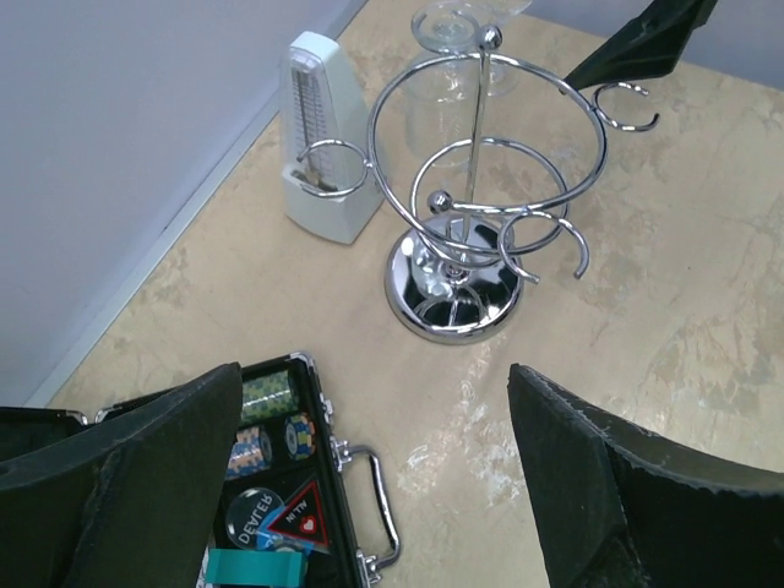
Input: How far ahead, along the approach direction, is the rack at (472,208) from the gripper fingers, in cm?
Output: Around 12.3 centimeters forward.
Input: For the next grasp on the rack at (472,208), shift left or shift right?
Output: Confirmed: right.
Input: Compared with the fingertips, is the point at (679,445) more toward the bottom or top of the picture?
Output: The point at (679,445) is closer to the bottom edge than the fingertips.
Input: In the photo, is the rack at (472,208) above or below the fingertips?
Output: In the photo, the rack at (472,208) is above the fingertips.
